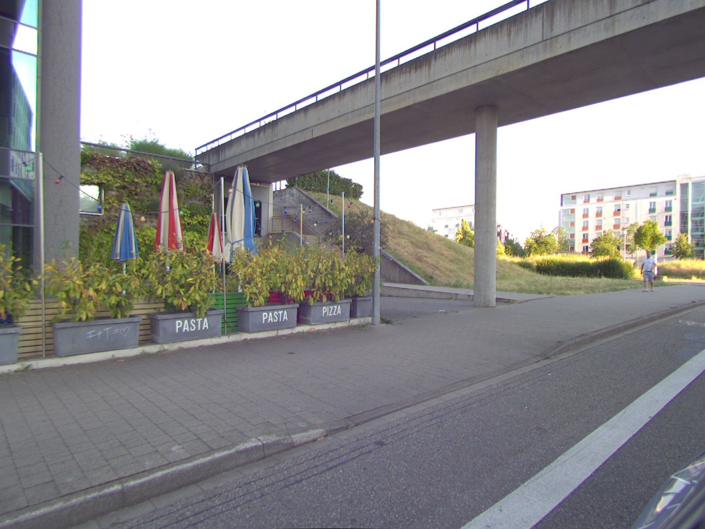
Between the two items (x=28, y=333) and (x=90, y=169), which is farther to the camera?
(x=90, y=169)

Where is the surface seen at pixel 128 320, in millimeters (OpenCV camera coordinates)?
(-3070, 732, 5871)

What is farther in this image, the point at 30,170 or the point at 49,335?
the point at 49,335

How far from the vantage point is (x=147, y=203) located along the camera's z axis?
62.3 ft

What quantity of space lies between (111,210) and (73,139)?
479 inches

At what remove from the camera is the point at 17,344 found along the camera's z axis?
5428 millimetres

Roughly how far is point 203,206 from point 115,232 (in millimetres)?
6166

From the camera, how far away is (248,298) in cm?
773

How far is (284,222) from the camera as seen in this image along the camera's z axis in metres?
26.1

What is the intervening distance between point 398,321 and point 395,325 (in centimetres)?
53

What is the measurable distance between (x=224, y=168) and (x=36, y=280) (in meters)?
16.3

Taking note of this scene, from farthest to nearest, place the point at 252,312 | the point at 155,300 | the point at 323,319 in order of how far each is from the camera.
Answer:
the point at 323,319
the point at 252,312
the point at 155,300

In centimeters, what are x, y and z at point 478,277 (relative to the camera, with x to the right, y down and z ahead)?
(358, 36, 1262)

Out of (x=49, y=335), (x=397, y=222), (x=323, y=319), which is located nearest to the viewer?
(x=49, y=335)

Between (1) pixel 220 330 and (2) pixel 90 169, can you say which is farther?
(2) pixel 90 169

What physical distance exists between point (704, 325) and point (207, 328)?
421 inches

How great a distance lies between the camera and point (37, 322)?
5578mm

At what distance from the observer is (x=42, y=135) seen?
23.3 ft

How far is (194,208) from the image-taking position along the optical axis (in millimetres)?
20517

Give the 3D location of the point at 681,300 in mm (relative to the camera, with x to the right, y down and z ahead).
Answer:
(10531, 1114, 14477)

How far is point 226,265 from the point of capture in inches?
284

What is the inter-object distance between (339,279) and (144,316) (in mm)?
3418

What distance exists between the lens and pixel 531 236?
232 ft
